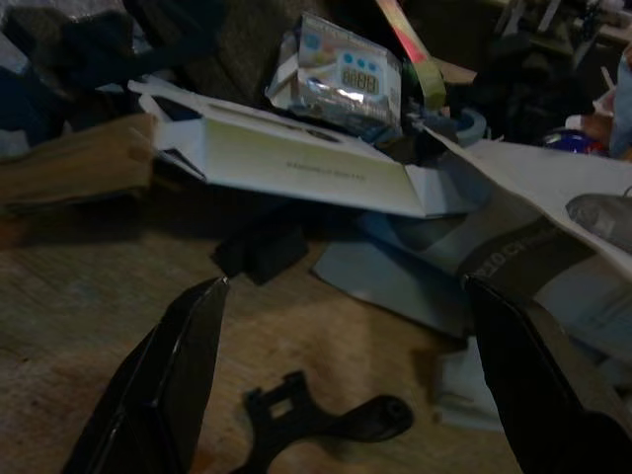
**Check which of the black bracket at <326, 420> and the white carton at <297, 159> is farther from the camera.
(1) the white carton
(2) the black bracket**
1

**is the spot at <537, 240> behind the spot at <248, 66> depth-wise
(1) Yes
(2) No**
2

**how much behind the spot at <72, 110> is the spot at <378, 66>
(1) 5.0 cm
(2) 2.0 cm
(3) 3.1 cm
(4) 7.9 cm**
4

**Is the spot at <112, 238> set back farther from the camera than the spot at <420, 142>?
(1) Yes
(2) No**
2

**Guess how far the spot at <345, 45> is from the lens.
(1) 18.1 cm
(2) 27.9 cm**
2

